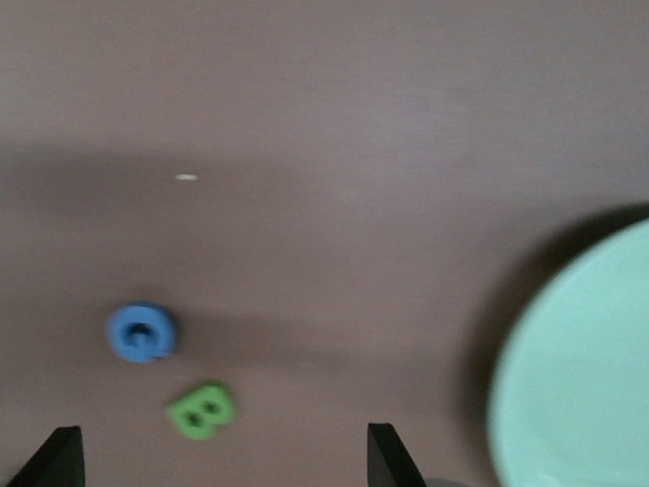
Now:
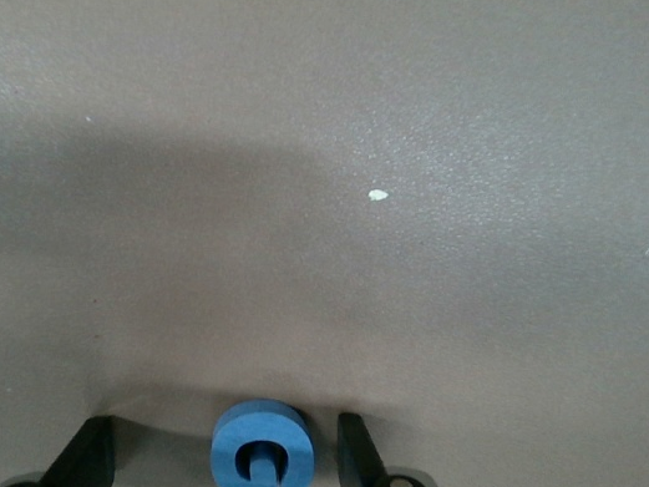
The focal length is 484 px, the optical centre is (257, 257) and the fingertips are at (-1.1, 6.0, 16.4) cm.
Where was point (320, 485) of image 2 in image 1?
[181, 352]
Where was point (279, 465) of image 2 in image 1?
[152, 339]
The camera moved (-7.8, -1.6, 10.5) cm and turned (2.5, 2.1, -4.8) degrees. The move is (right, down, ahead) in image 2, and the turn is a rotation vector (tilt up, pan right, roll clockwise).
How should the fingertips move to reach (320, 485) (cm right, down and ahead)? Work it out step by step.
Same point in image 1: (181, 352)
Lens distortion: small
Corrected for the turn = (181, 352) rotated by (-2.5, -2.1, 4.8) degrees = (153, 367)
Disparity in x = 153 - 320 = -167 px
Pixels from centre = 153 - 257 = -104 px
Depth = (focal length * move right - pixels from centre * move ahead) / disparity = (484 * (-7.8) - (-104) * 10.5) / (-167) = (-3775.2 - (-1092)) / (-167) = -2683.2 / (-167) = 16.1 cm
Right of the camera = (x - centre x) * depth / focal length = (320 - 257) * 16.1 / 484 = 2.1 cm
Down from the camera = (y - centre y) * depth / focal length = (485 - 257) * 16.1 / 484 = 7.6 cm
From the fingertips = (right, down, depth) - fingertips = (2.1, 7.6, 16.1) - (-1.1, 6.0, 16.4) = (3.2, 1.6, -0.3) cm
Between the fingers? maybe
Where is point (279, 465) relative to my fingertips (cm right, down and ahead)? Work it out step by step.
Same point in image 1: (152, 339)
Lens distortion: small
Corrected for the turn = (152, 339) rotated by (-2.5, -2.1, 4.8) degrees = (125, 352)
Disparity in x = 125 - 279 = -154 px
Pixels from centre = 125 - 257 = -132 px
Depth = (focal length * move right - pixels from centre * move ahead) / disparity = (484 * (-7.8) - (-132) * 10.5) / (-154) = (-3775.2 - (-1386)) / (-154) = -2389.2 / (-154) = 15.5 cm
Right of the camera = (x - centre x) * depth / focal length = (279 - 257) * 15.5 / 484 = 0.7 cm
Down from the camera = (y - centre y) * depth / focal length = (465 - 257) * 15.5 / 484 = 6.7 cm
From the fingertips = (right, down, depth) - fingertips = (0.7, 6.7, 15.5) - (-1.1, 6.0, 16.4) = (1.8, 0.7, -0.9) cm
Between the fingers? yes
